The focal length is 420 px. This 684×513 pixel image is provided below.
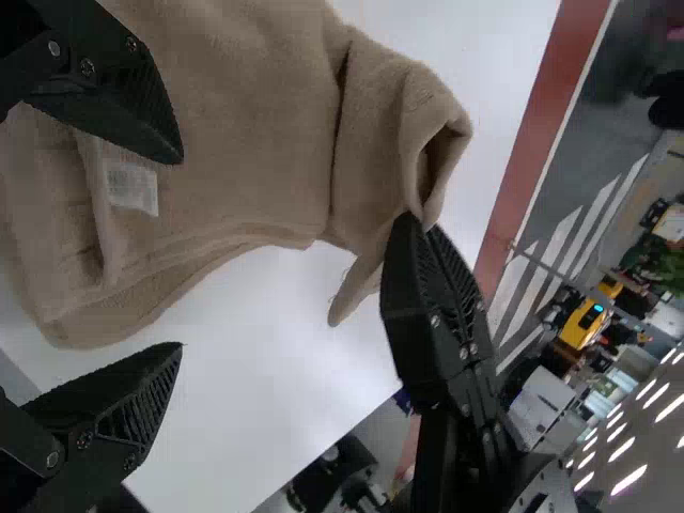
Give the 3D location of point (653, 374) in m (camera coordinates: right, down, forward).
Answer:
(5.900, 2.312, 7.847)

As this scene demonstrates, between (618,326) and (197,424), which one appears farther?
(618,326)

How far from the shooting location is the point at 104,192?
235 millimetres

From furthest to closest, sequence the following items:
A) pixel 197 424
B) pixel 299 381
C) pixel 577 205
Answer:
pixel 577 205 > pixel 299 381 > pixel 197 424

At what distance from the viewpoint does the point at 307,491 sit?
9.903 feet

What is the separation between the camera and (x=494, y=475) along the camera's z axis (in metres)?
0.200

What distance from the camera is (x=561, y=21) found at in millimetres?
2162

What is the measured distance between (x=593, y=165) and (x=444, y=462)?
4663 mm

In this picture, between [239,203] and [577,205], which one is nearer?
[239,203]

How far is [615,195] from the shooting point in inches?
215.97

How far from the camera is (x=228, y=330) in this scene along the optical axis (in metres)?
0.404

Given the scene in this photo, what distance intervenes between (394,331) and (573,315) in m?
7.598

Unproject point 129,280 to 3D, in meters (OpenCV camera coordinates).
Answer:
(-0.139, 0.018, 0.274)

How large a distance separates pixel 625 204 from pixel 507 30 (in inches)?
276.18

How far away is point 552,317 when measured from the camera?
708.9 centimetres

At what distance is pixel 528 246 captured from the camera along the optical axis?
4089 mm

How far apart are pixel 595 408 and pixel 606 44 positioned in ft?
24.919

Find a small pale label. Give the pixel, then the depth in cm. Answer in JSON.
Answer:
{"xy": [131, 189], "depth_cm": 24.5}
